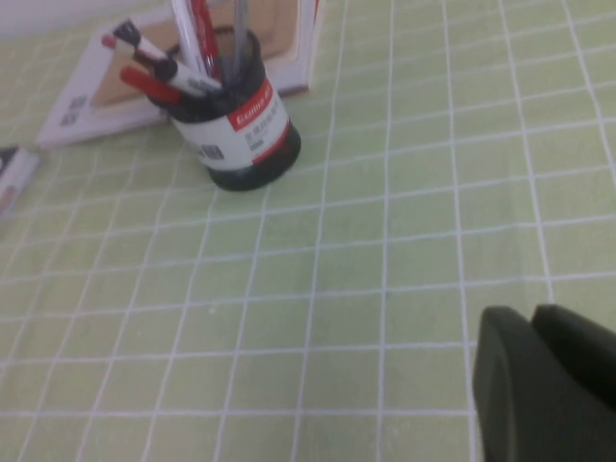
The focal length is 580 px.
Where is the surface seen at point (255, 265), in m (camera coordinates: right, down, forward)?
(-0.032, 0.020, 0.417)

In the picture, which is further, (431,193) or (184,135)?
(184,135)

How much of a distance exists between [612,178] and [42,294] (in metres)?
0.425

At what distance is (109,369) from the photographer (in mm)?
405

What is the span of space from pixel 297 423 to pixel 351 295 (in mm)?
87

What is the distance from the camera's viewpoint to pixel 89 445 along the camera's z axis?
0.373 meters

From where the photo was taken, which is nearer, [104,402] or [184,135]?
[104,402]

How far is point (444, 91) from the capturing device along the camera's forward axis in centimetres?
46.0

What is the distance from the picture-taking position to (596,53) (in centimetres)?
42.9

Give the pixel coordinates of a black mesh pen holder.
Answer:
(243, 135)

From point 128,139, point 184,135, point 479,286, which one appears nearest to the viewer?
point 479,286

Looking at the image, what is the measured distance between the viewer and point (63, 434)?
38.5 cm

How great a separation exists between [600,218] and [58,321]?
385 millimetres

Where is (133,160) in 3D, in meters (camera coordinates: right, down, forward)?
(-0.156, -0.072, 0.544)

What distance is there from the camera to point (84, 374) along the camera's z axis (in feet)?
1.345

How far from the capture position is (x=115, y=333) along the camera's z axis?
1.389 ft

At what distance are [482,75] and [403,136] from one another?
8.0 cm

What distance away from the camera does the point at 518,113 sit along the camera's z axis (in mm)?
419
